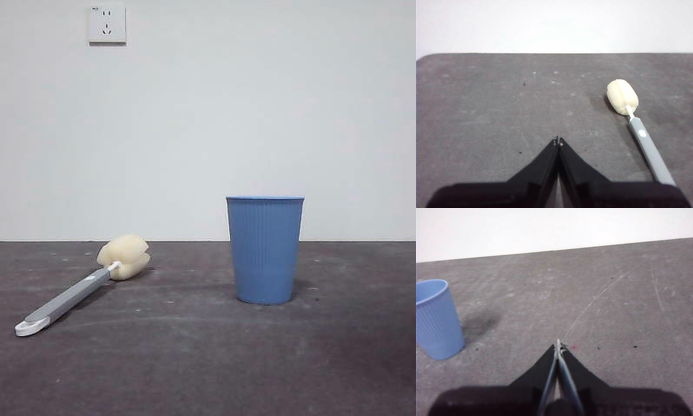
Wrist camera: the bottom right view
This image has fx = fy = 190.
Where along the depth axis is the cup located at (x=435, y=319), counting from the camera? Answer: 26.7 cm
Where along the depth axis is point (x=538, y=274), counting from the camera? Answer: 55.3 cm
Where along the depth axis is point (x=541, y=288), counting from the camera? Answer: 47.8 cm
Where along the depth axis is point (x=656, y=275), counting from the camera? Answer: 45.8 cm
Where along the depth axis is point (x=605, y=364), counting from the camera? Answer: 26.4 cm
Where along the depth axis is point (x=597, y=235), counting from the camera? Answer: 67.9 cm
